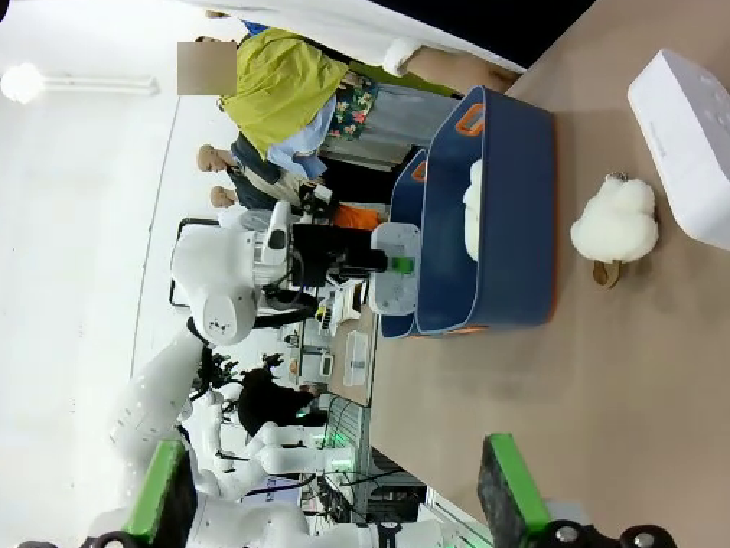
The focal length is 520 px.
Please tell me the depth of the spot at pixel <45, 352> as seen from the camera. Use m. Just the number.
3.98

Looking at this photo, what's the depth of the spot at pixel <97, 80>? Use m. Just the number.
4.38

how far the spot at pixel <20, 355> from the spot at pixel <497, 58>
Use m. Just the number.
4.63

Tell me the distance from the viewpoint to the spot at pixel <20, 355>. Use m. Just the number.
3.88

